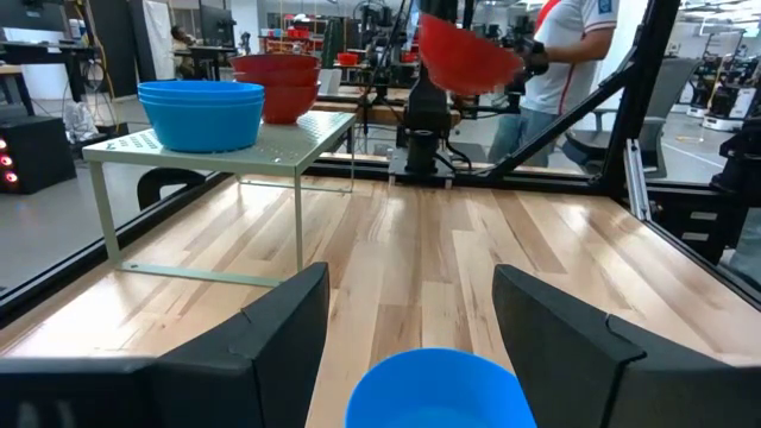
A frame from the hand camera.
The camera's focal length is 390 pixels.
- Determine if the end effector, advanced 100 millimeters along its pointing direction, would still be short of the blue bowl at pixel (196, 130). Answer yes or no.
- yes
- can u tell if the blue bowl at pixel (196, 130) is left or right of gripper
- left
